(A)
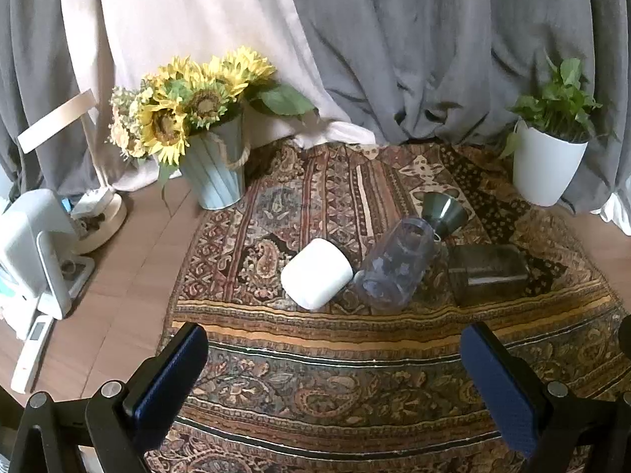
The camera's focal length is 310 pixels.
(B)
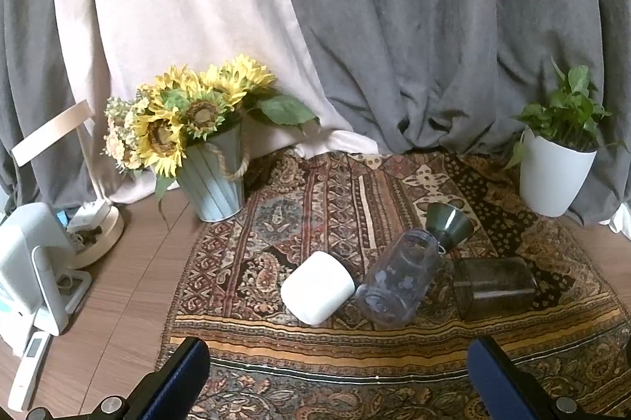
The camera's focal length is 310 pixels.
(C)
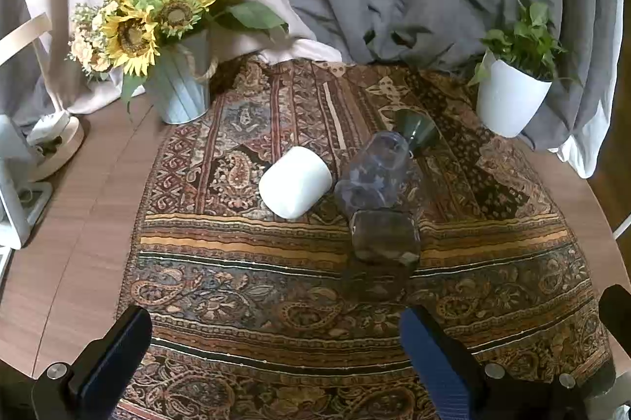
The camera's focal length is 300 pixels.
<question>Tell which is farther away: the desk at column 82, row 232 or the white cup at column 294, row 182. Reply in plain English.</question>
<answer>Looks like the desk.</answer>
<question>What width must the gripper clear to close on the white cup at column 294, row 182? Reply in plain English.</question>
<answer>That'd be about 83 mm.</answer>
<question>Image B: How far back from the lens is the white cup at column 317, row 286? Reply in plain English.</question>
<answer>It's roughly 341 mm from the lens.</answer>
